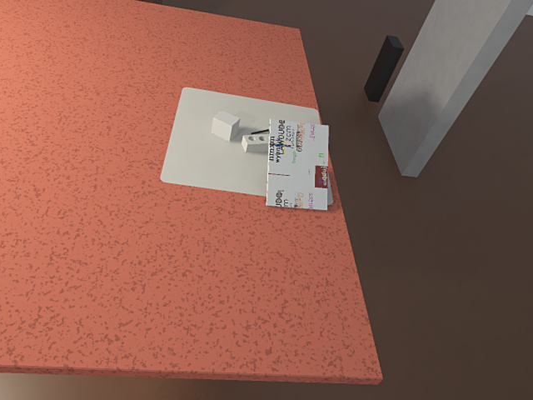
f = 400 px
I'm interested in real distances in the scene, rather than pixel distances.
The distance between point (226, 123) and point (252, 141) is 78 millimetres.
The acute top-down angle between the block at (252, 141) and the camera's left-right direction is 19°.
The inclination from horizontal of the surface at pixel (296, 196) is 33°.
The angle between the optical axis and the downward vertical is 44°.
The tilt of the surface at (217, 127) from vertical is 0°.
